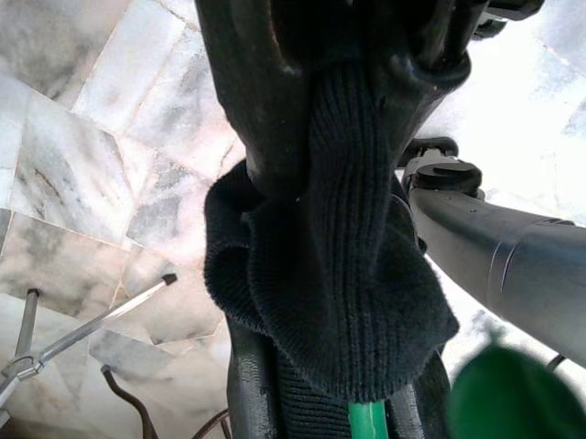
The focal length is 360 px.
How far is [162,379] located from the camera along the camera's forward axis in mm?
1113

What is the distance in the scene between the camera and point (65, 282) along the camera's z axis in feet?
3.19

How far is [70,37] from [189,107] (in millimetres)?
265

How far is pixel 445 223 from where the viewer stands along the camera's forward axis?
316 mm

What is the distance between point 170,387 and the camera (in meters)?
1.13

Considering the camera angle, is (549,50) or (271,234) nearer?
(271,234)

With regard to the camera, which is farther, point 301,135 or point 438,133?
point 438,133

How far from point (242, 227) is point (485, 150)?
77.0cm

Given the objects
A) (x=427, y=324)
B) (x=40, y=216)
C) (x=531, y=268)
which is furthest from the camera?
(x=40, y=216)

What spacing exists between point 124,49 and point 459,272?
0.75 meters

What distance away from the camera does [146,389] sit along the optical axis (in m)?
1.13

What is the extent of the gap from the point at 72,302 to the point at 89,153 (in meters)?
0.44

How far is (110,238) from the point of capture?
90.9cm

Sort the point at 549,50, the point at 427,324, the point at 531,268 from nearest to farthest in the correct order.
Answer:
the point at 427,324 → the point at 531,268 → the point at 549,50

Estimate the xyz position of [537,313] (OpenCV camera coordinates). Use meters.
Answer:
(0.153, 0.054, 0.227)

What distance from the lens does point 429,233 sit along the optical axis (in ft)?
1.11

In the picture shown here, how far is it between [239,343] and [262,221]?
0.107ft

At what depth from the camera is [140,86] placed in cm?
75.2

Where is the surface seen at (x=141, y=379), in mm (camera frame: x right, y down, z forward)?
(-465, 469, 1116)

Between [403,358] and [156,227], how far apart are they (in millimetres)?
898

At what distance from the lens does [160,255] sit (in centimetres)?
92.2

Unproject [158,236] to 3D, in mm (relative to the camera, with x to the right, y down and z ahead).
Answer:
(-330, 25, 899)
